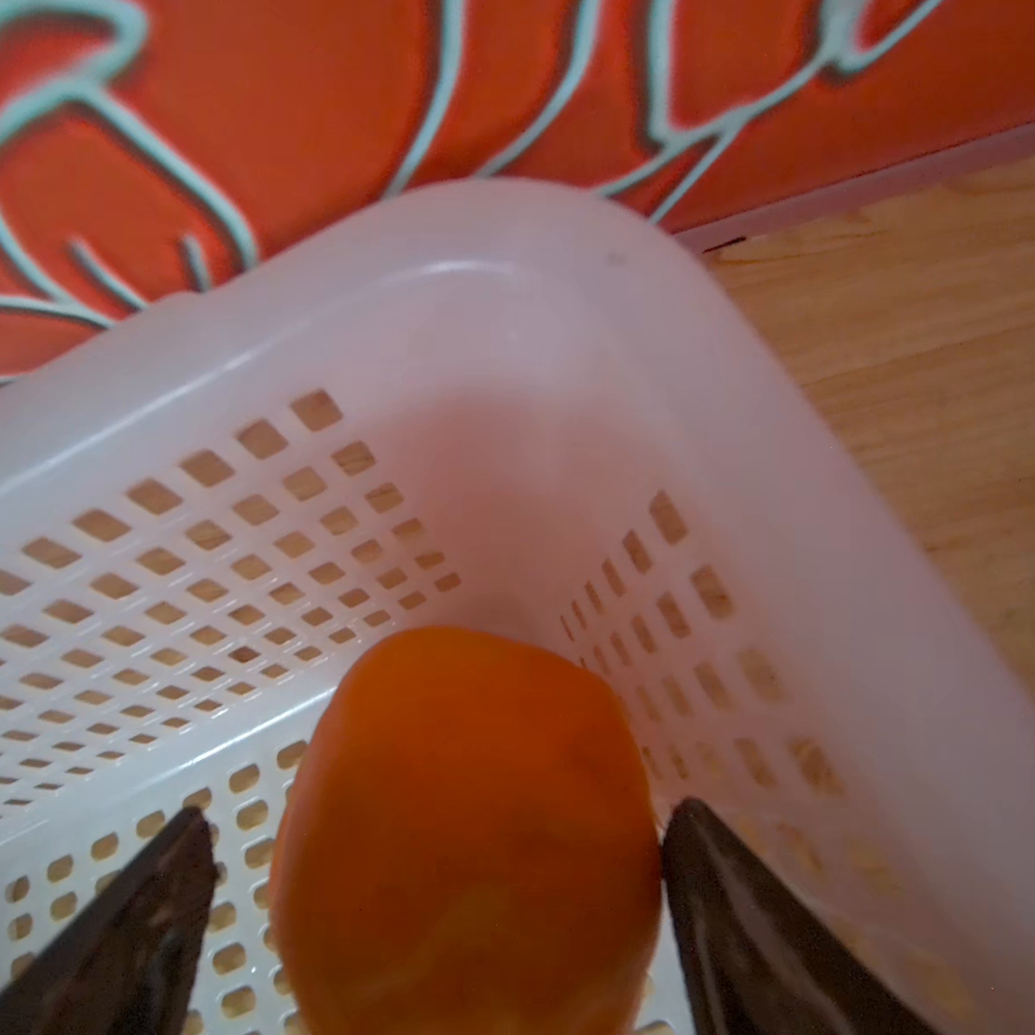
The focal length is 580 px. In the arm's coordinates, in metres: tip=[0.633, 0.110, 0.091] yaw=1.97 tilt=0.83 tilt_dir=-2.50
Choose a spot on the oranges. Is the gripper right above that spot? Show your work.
Oranges: at (463, 832)
Spot straight below the gripper: (448, 835)
Gap right in the image ~ 0.004 m
Gap up in the image ~ 0.002 m
Image right, in the arm's axes = (cos(yaw), sin(yaw)) = (cos(1.97), sin(1.97)) = (-0.389, 0.921)
Image up, in the arm's axes = (-sin(yaw), cos(yaw)) = (-0.921, -0.389)
Move = gap right * image right + gap up * image up = 0.004 * (-0.389, 0.921) + 0.002 * (-0.921, -0.389) = (-0.003, 0.003) m
Goal = tip + move = (0.633, 0.110) + (-0.003, 0.003) = (0.630, 0.113) m
Distance to move = sqrt((-0.003)**2 + 0.003**2) = 0.004 m
Lined up (within 0.02 m)? 0.004 < 0.02, so yes
